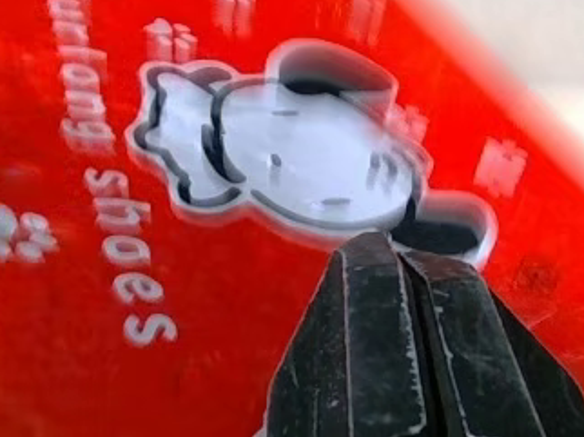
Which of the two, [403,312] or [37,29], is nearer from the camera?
[403,312]

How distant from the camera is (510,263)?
5.28 inches

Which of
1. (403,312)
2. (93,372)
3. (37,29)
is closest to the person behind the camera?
(403,312)

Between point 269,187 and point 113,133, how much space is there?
1.29 inches

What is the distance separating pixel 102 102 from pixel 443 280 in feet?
0.307

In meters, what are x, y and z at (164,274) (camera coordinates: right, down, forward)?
(-0.022, 0.010, 0.127)

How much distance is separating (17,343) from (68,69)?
0.062 metres

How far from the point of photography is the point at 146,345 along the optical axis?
0.377ft

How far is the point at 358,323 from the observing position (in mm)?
73

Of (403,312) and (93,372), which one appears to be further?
(93,372)

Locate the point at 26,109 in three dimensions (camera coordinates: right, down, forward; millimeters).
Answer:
(-52, -21, 145)

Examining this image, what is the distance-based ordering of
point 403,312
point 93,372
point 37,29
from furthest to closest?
1. point 37,29
2. point 93,372
3. point 403,312

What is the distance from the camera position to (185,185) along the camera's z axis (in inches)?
5.58

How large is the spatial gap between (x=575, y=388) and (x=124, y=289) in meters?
0.081

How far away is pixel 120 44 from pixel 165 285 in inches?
2.23

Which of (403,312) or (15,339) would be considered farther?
(15,339)

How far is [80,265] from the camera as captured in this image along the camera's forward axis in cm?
12.6

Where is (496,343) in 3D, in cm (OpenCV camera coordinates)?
(2.1, 1.3, 7.0)

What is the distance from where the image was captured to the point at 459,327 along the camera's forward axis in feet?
0.236

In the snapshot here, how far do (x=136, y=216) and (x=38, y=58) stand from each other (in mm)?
43

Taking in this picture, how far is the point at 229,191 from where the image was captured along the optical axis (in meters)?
0.142

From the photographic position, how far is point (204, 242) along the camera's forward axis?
0.133 meters

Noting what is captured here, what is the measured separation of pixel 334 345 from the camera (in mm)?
72
